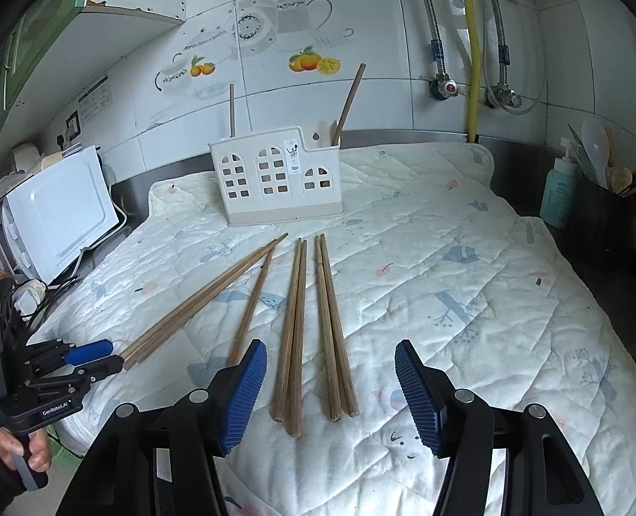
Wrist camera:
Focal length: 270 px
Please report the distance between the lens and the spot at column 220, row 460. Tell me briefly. Roughly 122 millimetres.
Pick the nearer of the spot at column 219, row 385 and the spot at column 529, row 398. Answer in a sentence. It looks like the spot at column 219, row 385 is nearer.
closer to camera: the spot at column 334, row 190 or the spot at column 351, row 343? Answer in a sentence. That would be the spot at column 351, row 343.
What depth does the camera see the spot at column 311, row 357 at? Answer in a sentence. The depth is 189 millimetres.
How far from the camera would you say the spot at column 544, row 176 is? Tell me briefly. 410 millimetres, roughly.
